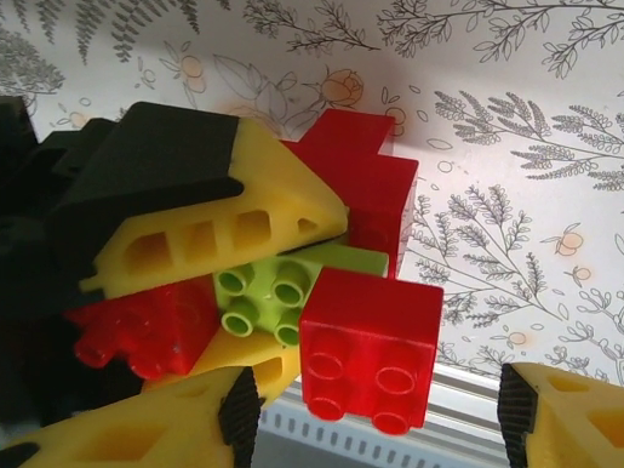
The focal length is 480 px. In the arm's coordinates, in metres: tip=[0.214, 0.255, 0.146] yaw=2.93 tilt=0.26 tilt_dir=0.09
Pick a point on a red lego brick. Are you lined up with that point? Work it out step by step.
Red lego brick: pixel (367, 326)
Going straight down, the gripper lands at: (392, 339)
Offset right in the image ≈ -0.006 m
Offset up in the image ≈ 0.002 m
Image right, in the arm's axes = (cos(yaw), sin(yaw)) = (cos(2.93), sin(2.93)) = (-0.978, 0.210)
Image up, in the arm's axes = (-sin(yaw), cos(yaw)) = (-0.210, -0.978)
Move = offset right * image right + offset up * image up = -0.006 * (-0.978, 0.210) + 0.002 * (-0.210, -0.978) = (0.005, -0.003) m
New position = tip + move = (0.214, 0.255) + (0.005, -0.003) = (0.219, 0.252) m
Length of the move = sqrt(0.005^2 + (-0.003)^2) = 0.006 m
Lined up (within 0.02 m)? 0.006 < 0.02, so yes
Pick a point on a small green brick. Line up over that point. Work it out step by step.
Small green brick: pixel (263, 294)
Going straight down, the gripper lands at: (392, 339)
Offset right in the image ≈ -0.040 m
Offset up in the image ≈ -0.009 m, after correcting for the viewing angle (in raw pixels, the point is above the landing spot)
Image right, in the arm's axes = (cos(yaw), sin(yaw)) = (cos(2.93), sin(2.93)) = (-0.978, 0.210)
Image up, in the arm's axes = (-sin(yaw), cos(yaw)) = (-0.210, -0.978)
Move = offset right * image right + offset up * image up = -0.040 * (-0.978, 0.210) + (-0.009) * (-0.210, -0.978) = (0.041, 0.000) m
New position = tip + move = (0.214, 0.255) + (0.041, 0.000) = (0.255, 0.255) m
Length of the move = sqrt(0.041^2 + 0.000^2) = 0.041 m
Already lined up (within 0.02 m)? 0.041 >= 0.02, so no
